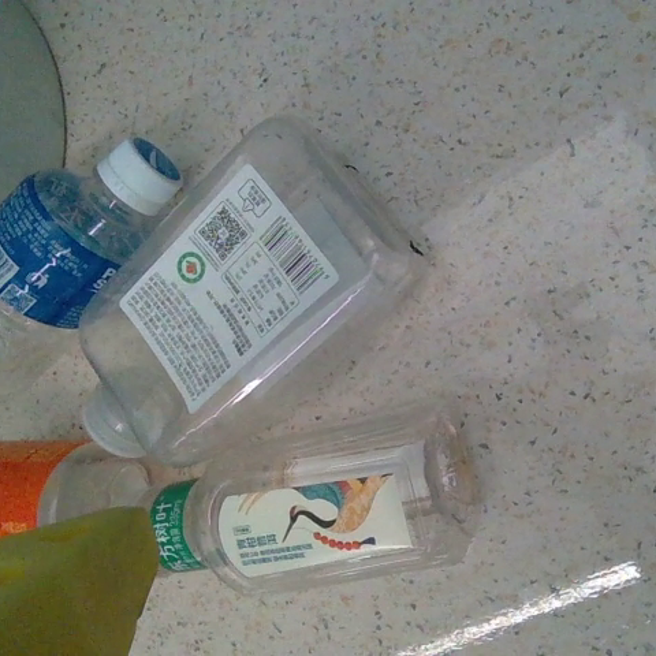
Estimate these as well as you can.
The green-capped bottle at (319, 518) stays where it is. Does the orange-labelled bottle at (12, 487) need to be moved left or right to reach it? -> right
Can you tell me whether the blue-labelled bottle at (37, 261) is within 10 centimeters of the gripper's fingertips in a straight line? True or false? -> False
To head to the blue-labelled bottle at (37, 261), should the orange-labelled bottle at (12, 487) move down or up in the image? -> up
